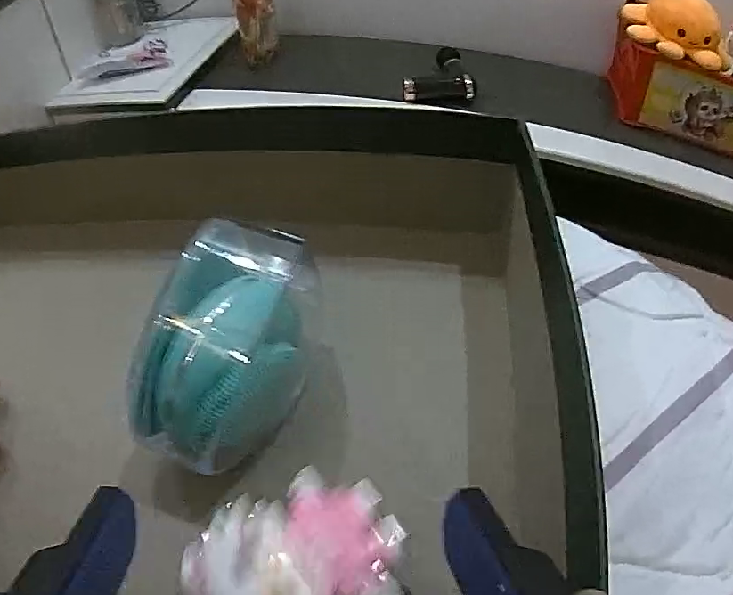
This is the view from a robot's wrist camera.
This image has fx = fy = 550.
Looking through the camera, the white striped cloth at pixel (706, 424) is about 16.6 centimetres away.
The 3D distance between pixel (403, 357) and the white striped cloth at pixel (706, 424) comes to 11.5 centimetres.
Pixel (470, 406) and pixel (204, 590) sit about 10.0 centimetres from each other.
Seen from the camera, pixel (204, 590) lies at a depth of 11.2 centimetres.
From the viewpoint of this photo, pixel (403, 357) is 18.6 centimetres away.
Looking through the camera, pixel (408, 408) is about 17.3 centimetres away.
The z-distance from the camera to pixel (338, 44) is 107.5 centimetres.
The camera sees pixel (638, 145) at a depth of 84.8 centimetres.
